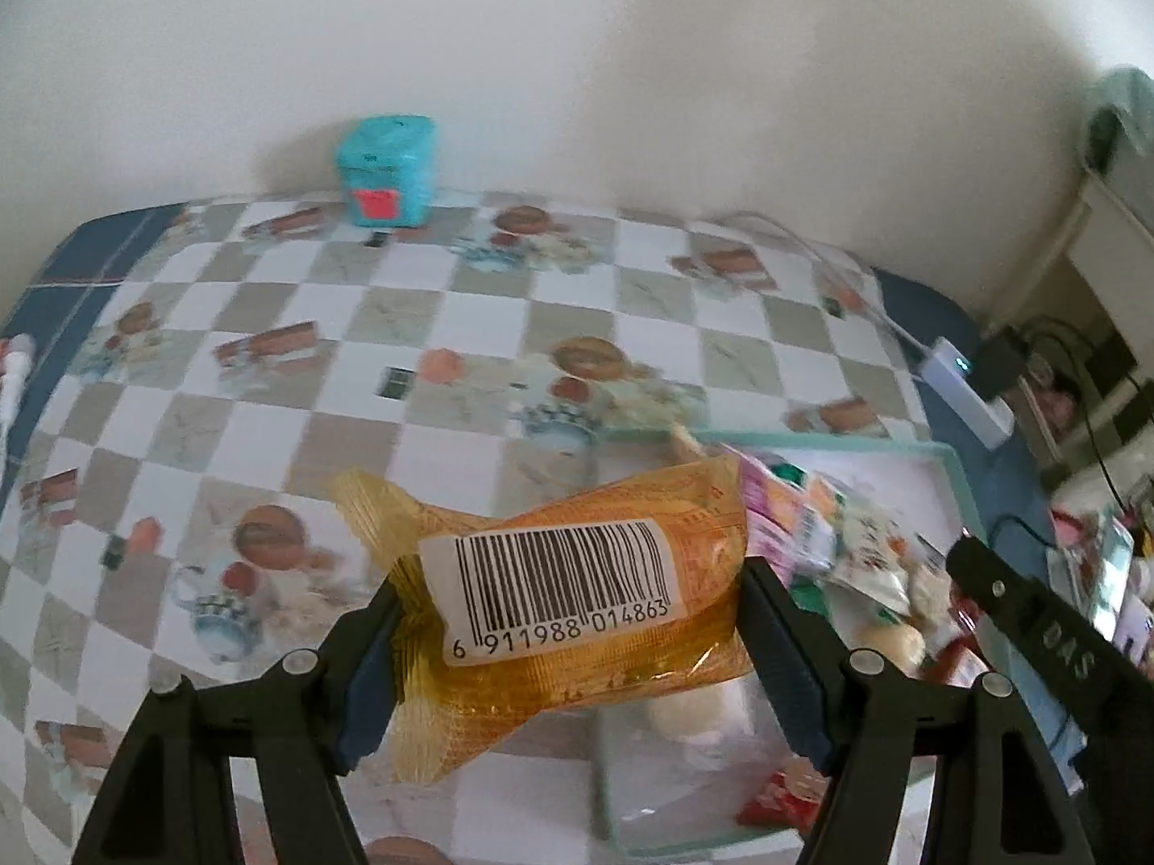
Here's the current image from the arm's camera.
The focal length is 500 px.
How far does the barcode at (x=524, y=591) sit from the turquoise plastic box at (x=385, y=159)? A rough figure will do. Tell me briefly.
I get 38 centimeters.
Width of the barcode at (x=524, y=591) please. A rough figure will do. Tell me briefly.
2 centimeters, roughly.
Which one is more in the foreground, the translucent orange plastic snack packet or the turquoise plastic box? Tell me briefly.
Going with the translucent orange plastic snack packet.
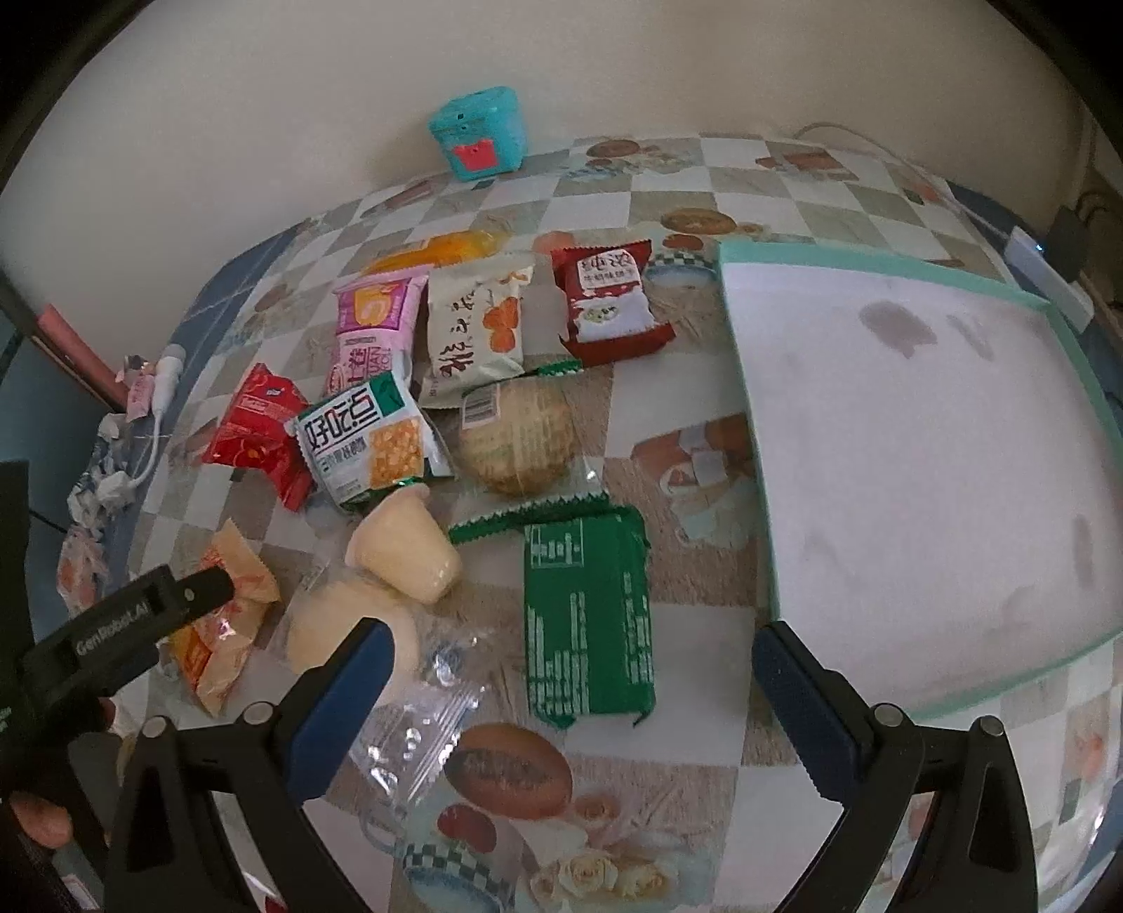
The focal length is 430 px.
How far does the green packet at (x=587, y=619) sit from the pale yellow jelly cup at (x=399, y=543)? A rough figure will do. Tell me briefly.
I get 8 centimeters.
Width of the green packet at (x=587, y=619) please. A rough figure will do. Tell me briefly.
4 centimeters, roughly.
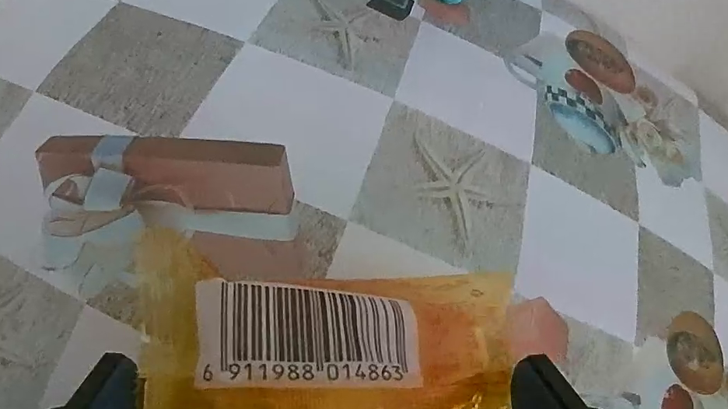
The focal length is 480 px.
How far does the barcode at (x=261, y=336) sit from the translucent orange plastic snack packet at (x=383, y=381)? A rough figure will do. Tell me briefly.
I get 3 centimeters.
